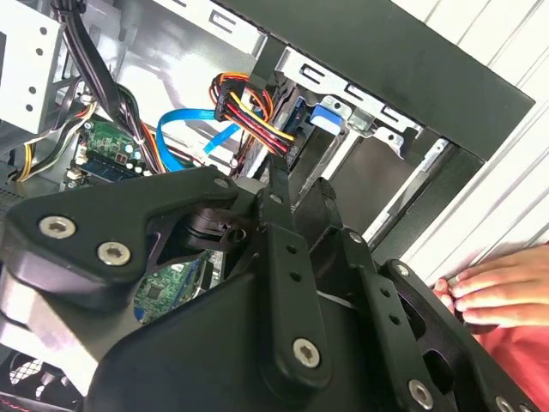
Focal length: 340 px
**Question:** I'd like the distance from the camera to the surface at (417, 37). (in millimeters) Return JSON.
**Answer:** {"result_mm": 151}

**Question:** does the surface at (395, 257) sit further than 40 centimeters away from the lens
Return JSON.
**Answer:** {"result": false}

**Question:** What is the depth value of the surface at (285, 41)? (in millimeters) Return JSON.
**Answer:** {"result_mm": 153}

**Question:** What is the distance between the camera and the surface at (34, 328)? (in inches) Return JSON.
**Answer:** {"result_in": 2.8}

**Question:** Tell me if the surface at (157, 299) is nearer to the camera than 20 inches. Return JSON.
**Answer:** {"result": true}

